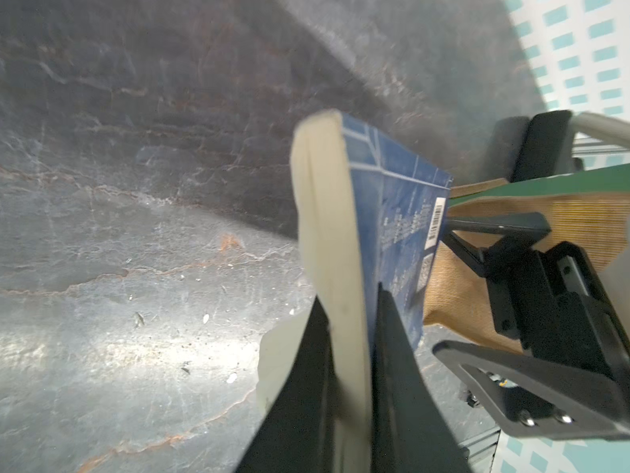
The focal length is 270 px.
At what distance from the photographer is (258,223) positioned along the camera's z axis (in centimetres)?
23.8

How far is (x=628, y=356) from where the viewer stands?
0.471 feet

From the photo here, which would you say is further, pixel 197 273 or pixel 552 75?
pixel 552 75

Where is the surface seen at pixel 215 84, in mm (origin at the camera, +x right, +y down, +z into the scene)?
(-80, -114, 212)

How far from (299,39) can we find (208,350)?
25.7 cm

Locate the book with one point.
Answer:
(393, 213)

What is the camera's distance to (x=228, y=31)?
209 mm

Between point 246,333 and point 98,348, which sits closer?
point 98,348

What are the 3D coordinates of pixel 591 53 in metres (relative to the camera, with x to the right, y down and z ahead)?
(0.456, -0.282, 0.428)

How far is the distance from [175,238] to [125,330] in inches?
2.49

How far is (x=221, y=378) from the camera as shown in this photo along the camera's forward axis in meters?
0.219

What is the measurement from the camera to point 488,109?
0.410m

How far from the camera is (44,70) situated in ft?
0.500

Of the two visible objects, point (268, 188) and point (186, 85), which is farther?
point (268, 188)

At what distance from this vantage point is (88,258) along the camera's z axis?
167 mm

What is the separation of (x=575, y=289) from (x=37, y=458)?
33.7 cm

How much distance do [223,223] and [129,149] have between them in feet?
0.254

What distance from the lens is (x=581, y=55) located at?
17.10 inches
